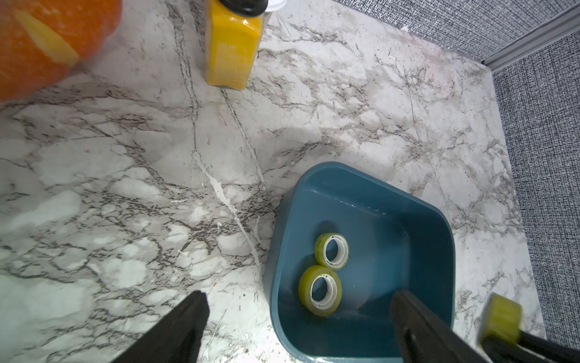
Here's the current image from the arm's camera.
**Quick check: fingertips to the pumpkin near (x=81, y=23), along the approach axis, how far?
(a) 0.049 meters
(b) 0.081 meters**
(b)

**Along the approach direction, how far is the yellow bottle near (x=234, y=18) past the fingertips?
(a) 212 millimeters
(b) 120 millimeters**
(b)

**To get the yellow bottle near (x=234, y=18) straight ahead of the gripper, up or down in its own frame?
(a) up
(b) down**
(a)

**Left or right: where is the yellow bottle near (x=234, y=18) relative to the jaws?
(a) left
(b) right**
(a)

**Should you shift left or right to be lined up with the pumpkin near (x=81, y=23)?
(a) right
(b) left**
(b)

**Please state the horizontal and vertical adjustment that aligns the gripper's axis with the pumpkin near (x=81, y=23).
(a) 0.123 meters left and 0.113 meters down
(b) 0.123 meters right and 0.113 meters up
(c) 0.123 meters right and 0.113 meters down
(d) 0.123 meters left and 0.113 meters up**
(d)

